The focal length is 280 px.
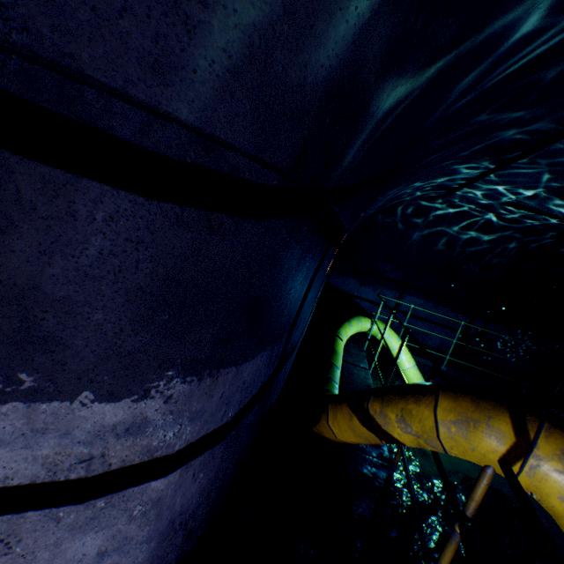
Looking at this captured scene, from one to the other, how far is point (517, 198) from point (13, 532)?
704 cm

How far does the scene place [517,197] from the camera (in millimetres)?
4812

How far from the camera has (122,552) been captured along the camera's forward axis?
51.0 inches

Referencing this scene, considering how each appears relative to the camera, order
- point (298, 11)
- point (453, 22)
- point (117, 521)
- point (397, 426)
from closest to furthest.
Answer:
1. point (298, 11)
2. point (453, 22)
3. point (117, 521)
4. point (397, 426)

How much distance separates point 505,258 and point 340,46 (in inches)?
342

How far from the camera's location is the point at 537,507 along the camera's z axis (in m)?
4.16

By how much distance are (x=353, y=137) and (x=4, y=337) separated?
1.40 meters

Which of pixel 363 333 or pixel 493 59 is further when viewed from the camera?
pixel 363 333

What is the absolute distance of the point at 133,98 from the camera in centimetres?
72

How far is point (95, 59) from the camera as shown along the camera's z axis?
66 centimetres

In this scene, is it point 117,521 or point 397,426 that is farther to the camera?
point 397,426

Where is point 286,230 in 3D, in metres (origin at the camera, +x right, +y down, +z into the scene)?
(0.02, -0.23, 1.25)

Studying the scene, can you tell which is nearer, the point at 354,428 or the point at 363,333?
the point at 354,428

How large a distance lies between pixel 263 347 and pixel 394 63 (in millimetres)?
1412

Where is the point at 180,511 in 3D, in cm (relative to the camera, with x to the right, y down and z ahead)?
(-54, 122, 150)

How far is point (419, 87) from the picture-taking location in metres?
1.25

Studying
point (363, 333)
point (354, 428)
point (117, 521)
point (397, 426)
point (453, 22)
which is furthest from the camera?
point (363, 333)

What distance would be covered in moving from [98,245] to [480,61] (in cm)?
189

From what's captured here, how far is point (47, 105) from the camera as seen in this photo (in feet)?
2.20

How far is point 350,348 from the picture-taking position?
6.36 meters

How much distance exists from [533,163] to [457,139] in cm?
157

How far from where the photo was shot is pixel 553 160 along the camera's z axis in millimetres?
3316

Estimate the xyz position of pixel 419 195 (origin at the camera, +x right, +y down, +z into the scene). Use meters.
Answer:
(3.13, -1.97, 6.39)
